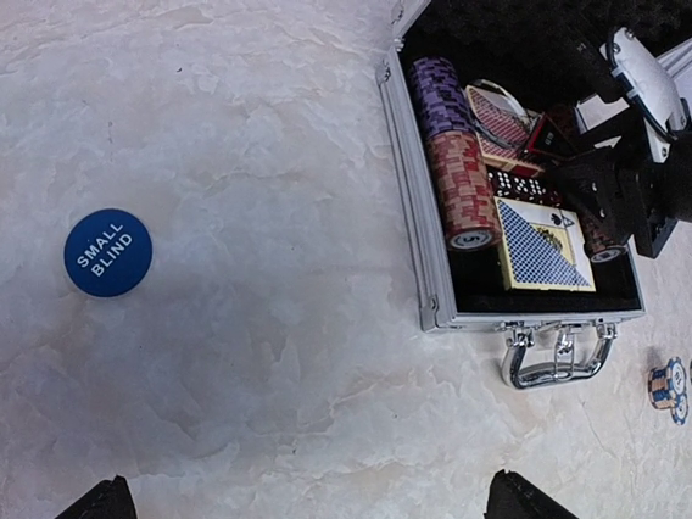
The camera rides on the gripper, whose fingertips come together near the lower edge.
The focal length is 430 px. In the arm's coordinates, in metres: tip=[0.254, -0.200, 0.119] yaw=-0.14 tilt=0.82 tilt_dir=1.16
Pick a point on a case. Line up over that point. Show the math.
Case: at (463, 295)
Where the gripper would land: (244, 469)
Gap right in the picture ≈ 0.116 m
Gap up in the picture ≈ 0.088 m
Picture right, in the arm's axes = (cos(yaw), sin(yaw)) = (cos(-0.14), sin(-0.14)) = (0.990, -0.140)
Picture up, in the arm's axes = (-sin(yaw), cos(yaw)) = (0.140, 0.990)
Move = gap right × picture right + gap up × picture up = 0.116 × (0.990, -0.140) + 0.088 × (0.140, 0.990) = (0.127, 0.071) m
Goal = tip + move = (0.254, -0.200) + (0.127, 0.071) = (0.381, -0.129) m
Distance to move = √(0.127² + 0.071²) = 0.145 m
Lined up before the move (within 0.02 m)? 0.145 ≥ 0.02, so no
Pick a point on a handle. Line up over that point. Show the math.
Handle: at (563, 370)
Where the gripper would land: (244, 469)
Gap right in the picture ≈ 0.207 m
Gap up in the picture ≈ 0.045 m
Picture right, in the arm's axes = (cos(yaw), sin(yaw)) = (cos(-0.14), sin(-0.14)) = (0.990, -0.140)
Picture up, in the arm's axes = (-sin(yaw), cos(yaw)) = (0.140, 0.990)
Move = gap right × picture right + gap up × picture up = 0.207 × (0.990, -0.140) + 0.045 × (0.140, 0.990) = (0.211, 0.016) m
Goal = tip + move = (0.254, -0.200) + (0.211, 0.016) = (0.465, -0.184) m
Distance to move = √(0.211² + 0.016²) = 0.212 m
Lined up before the move (within 0.02 m)? 0.212 ≥ 0.02, so no
